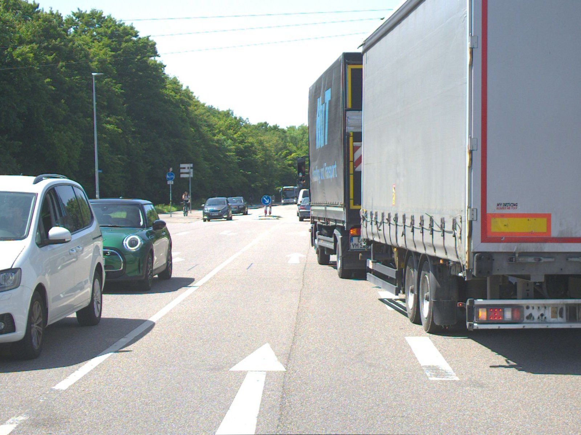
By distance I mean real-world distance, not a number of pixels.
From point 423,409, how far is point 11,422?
114 inches

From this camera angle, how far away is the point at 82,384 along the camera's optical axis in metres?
10.0

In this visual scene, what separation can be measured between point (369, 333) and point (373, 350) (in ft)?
4.82

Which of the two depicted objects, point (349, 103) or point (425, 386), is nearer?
point (425, 386)

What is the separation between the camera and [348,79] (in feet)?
63.7

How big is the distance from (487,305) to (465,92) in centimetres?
267

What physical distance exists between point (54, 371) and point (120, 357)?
97 centimetres

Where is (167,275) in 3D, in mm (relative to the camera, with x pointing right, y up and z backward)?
(-2240, -1048, -22681)

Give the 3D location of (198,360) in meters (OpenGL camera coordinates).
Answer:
(-0.84, -1.30, -11.36)

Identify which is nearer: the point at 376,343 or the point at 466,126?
the point at 466,126

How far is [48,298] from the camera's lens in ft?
37.7

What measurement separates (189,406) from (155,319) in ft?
20.4

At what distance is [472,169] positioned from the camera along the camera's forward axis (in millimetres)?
10670

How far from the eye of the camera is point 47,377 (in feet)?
33.9

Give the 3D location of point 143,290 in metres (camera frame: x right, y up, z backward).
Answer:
(-2.28, -1.13, -19.29)

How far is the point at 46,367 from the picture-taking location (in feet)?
36.1

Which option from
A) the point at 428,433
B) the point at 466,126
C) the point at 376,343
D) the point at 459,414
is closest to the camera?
the point at 428,433

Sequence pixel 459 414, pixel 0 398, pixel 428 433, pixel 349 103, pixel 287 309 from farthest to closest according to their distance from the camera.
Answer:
pixel 349 103
pixel 287 309
pixel 0 398
pixel 459 414
pixel 428 433

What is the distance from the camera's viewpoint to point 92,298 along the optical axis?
13.5m

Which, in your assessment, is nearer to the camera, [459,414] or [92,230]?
[459,414]

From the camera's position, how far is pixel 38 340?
36.9 feet

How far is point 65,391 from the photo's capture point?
970cm

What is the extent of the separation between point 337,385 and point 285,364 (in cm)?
121
